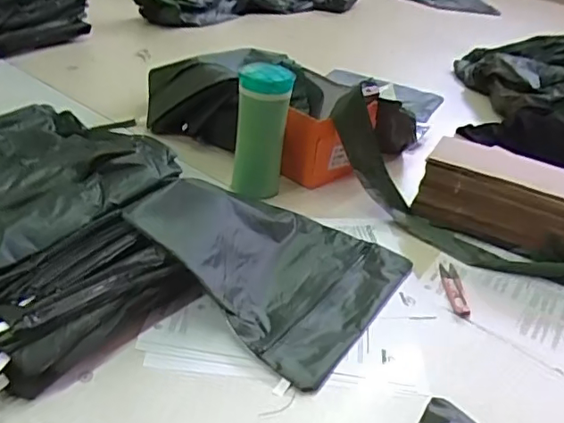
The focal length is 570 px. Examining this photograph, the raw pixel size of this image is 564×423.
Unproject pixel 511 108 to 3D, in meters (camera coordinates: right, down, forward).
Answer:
(0.551, -0.247, 1.374)

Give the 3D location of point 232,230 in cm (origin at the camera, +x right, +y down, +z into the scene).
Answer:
(-5.9, 2.3, 68.8)

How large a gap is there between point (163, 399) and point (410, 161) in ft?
2.164

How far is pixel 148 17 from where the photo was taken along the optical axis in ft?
4.813

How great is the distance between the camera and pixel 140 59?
1273 millimetres

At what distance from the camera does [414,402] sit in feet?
1.866

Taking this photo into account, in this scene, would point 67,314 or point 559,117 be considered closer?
point 67,314

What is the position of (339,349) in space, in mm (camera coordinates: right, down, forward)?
(61, 146, 608)

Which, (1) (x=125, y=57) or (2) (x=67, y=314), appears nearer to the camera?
(2) (x=67, y=314)

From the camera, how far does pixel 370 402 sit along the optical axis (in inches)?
22.08

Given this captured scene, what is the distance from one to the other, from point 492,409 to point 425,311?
0.139m

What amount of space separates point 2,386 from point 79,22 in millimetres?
996

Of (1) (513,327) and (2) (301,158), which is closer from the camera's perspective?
(1) (513,327)

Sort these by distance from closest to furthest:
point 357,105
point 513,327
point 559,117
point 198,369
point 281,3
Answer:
point 198,369
point 513,327
point 357,105
point 559,117
point 281,3

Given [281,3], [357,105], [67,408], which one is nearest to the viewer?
[67,408]

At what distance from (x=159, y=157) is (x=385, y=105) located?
0.400 m

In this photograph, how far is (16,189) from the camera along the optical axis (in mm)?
673

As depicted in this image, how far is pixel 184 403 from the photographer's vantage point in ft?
1.740

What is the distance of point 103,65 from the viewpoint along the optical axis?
125.1 centimetres

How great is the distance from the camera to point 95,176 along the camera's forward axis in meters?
0.702

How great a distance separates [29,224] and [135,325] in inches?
6.05

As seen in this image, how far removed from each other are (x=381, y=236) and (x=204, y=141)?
13.88 inches

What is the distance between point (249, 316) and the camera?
2.035 feet
